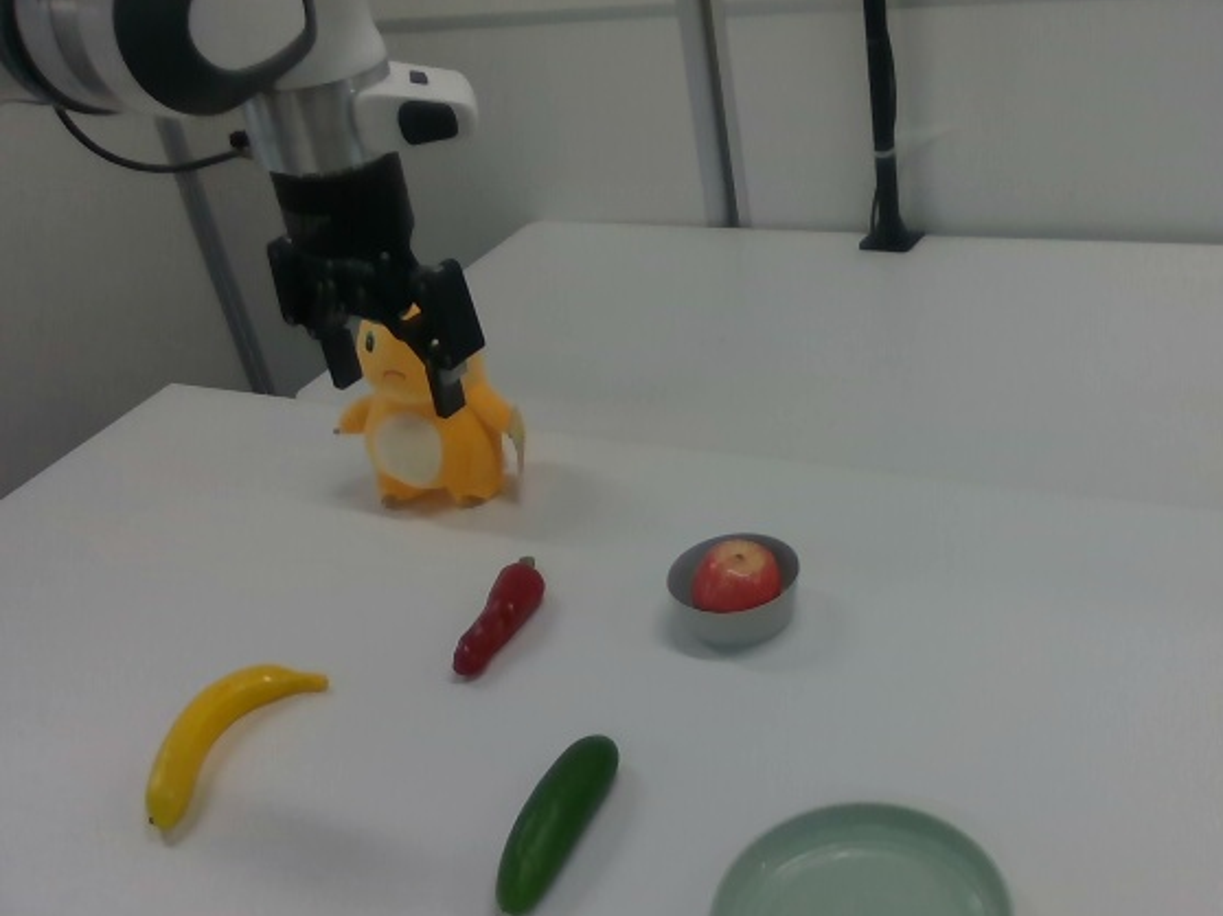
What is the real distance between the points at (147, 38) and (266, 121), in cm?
11.5
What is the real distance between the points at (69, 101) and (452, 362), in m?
0.25
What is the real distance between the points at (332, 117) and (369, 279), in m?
0.11
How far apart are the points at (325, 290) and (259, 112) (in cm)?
12.7
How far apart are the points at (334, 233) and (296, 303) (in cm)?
10.8
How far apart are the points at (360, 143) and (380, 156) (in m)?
0.03
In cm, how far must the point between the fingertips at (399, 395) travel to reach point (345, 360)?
4.7
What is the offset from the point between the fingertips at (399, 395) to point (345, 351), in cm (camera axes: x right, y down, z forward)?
-3.8, -3.0, 0.8
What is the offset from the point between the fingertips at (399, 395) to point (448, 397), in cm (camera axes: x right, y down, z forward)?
3.9, 0.5, -3.8
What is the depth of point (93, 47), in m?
0.63
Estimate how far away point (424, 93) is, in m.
0.75
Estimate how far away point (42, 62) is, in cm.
65.6
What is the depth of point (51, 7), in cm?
63.4
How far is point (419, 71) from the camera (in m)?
0.78
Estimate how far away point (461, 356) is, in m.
0.81
